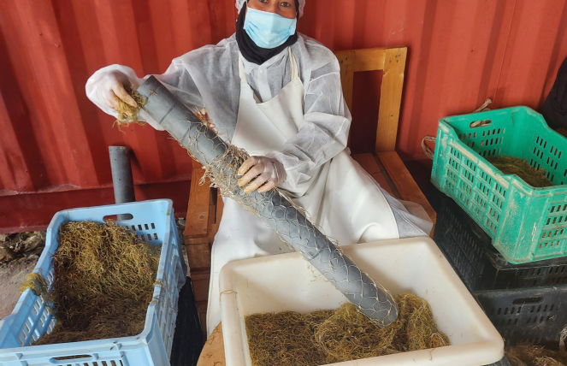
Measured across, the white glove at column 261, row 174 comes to 0.1 m.
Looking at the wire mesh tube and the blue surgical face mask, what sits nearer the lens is the wire mesh tube.
